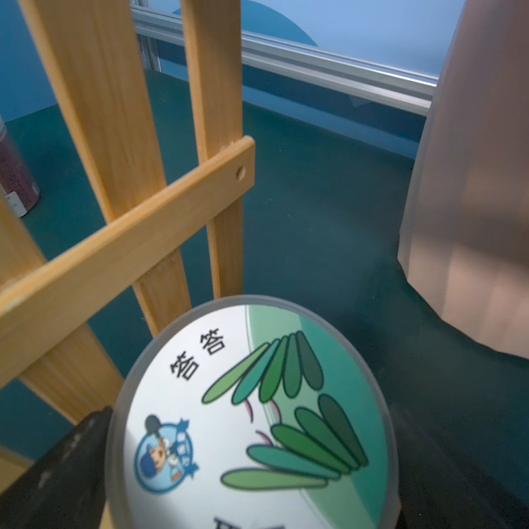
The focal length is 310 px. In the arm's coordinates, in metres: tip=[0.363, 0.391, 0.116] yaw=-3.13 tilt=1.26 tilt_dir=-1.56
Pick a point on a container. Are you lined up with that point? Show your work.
Container: at (250, 450)
Spot straight below the gripper: (245, 431)
Gap right in the picture ≈ 0.001 m
Gap up in the picture ≈ -0.008 m
Picture right, in the arm's axes = (cos(yaw), sin(yaw)) = (cos(-3.13), sin(-3.13)) = (-1.000, -0.012)
Picture up, in the arm's axes = (-sin(yaw), cos(yaw)) = (0.012, -1.000)
Move = gap right × picture right + gap up × picture up = 0.001 × (-1.000, -0.012) + (-0.008) × (0.012, -1.000) = (-0.001, 0.008) m
New position = tip + move = (0.363, 0.391) + (-0.001, 0.008) = (0.362, 0.399) m
Distance to move = √((-0.001)² + 0.008²) = 0.008 m
Lined up (within 0.02 m)? 0.008 < 0.02, so yes
